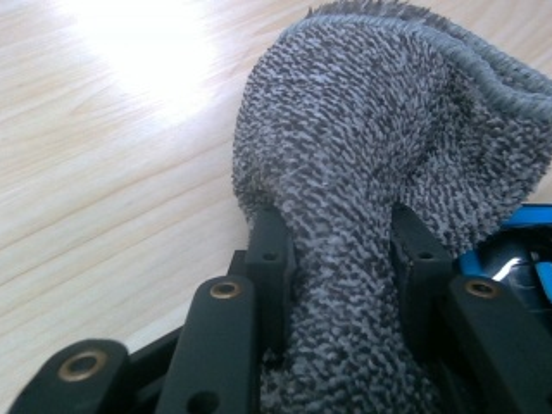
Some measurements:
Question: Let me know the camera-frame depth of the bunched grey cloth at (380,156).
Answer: 0.090 metres.

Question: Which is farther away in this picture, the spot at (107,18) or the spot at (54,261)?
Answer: The spot at (107,18).

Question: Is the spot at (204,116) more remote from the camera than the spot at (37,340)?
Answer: Yes.

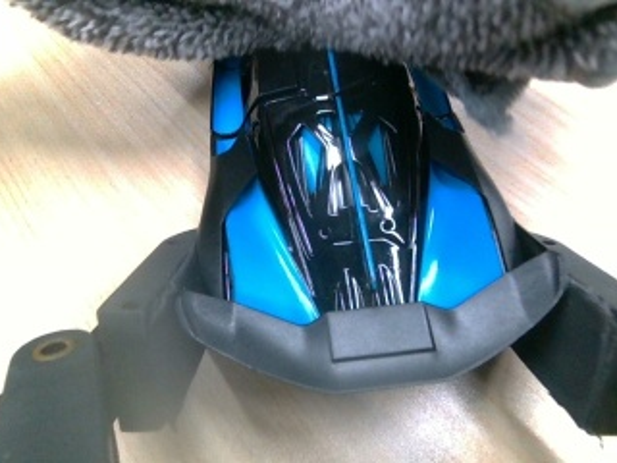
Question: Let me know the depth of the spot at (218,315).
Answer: 0.065 metres.

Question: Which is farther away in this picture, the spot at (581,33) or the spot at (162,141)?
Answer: The spot at (162,141).

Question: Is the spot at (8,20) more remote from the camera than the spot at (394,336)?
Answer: Yes.

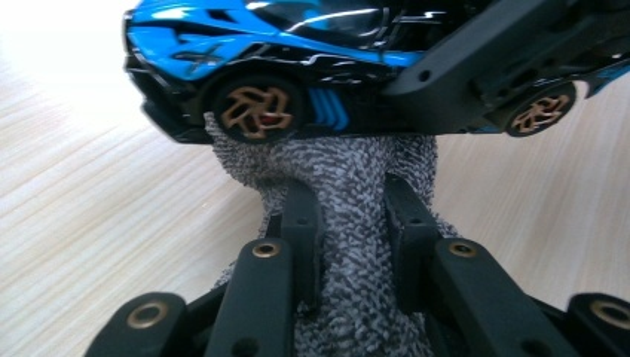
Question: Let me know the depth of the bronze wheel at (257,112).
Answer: 0.078 metres.

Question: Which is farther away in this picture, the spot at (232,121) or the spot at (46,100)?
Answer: The spot at (46,100).

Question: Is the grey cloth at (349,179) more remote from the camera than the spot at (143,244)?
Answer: No.

